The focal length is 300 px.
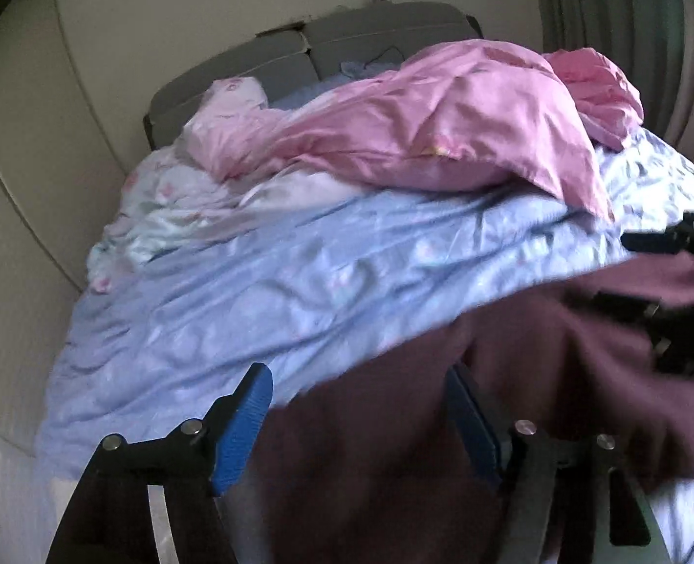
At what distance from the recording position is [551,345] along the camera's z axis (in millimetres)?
187

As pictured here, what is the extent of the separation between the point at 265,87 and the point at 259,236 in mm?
1169

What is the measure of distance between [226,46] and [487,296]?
5.737 ft

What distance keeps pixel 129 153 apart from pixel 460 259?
2085 millimetres

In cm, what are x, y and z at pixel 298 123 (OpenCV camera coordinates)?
(-8.0, -25.7, 43.5)

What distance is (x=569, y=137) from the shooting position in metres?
0.294

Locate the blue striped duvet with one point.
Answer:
(289, 291)

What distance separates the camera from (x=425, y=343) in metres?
0.215

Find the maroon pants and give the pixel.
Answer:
(411, 447)

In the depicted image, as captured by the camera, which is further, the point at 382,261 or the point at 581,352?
the point at 382,261

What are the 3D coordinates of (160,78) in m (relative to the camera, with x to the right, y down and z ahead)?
(-1.081, -1.171, 1.177)

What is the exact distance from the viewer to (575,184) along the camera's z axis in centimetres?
29.3

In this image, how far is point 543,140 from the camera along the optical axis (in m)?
0.298

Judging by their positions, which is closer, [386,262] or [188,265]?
[386,262]

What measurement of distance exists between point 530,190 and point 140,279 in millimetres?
666

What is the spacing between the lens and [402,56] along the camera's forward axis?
3.732 ft

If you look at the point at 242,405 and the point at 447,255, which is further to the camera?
the point at 447,255

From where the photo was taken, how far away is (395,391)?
0.615 ft

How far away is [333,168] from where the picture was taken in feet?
1.325
